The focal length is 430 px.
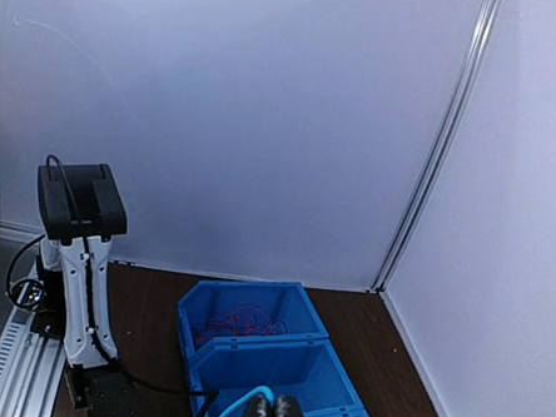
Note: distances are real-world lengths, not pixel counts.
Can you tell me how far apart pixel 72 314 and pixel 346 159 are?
2.199 feet

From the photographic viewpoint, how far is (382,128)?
2.985 feet

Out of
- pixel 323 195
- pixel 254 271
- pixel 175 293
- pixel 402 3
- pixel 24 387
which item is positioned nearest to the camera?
pixel 24 387

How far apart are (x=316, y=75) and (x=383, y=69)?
148 mm

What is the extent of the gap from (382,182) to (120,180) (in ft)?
1.949

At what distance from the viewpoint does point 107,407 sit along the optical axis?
1.316 ft

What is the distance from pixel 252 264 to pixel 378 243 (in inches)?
12.90

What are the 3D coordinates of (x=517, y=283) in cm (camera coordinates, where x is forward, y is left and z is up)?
(67.2, -42.9, -13.8)

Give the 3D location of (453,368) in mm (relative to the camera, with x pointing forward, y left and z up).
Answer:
(787, -363, -333)

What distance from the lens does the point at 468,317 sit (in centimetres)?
77.9

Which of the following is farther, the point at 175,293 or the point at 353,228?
the point at 353,228

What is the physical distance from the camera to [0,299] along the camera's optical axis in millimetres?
685

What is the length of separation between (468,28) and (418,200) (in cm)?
42.9

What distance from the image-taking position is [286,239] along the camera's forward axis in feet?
3.331

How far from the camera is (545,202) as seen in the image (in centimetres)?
63.6

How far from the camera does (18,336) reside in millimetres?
634

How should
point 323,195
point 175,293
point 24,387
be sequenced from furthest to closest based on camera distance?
point 323,195
point 175,293
point 24,387

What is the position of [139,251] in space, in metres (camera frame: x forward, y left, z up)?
(0.963, 0.325, -0.102)

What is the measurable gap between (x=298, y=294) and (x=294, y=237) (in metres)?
0.229

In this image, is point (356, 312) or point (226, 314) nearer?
point (226, 314)

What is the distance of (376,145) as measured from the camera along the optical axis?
3.048ft

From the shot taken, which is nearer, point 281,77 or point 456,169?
point 281,77

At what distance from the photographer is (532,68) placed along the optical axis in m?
0.679
